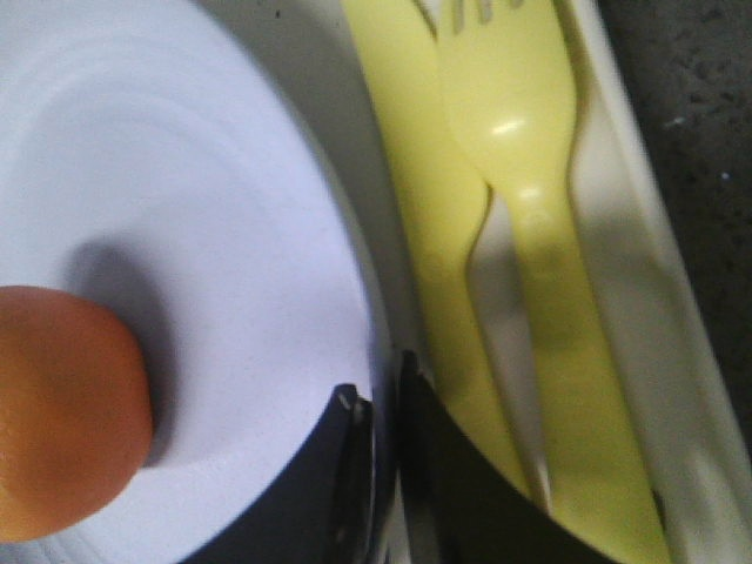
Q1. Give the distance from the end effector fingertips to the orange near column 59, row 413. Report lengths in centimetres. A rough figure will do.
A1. 8 cm.

